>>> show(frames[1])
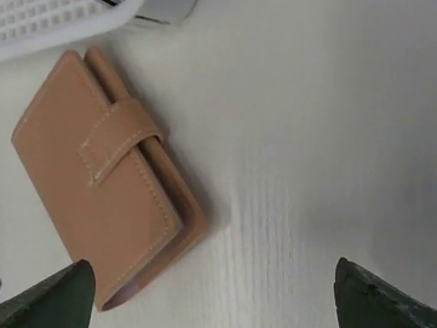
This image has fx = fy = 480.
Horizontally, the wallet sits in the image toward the left.
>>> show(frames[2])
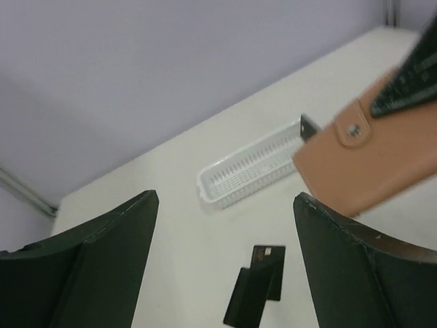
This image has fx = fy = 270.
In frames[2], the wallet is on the right.
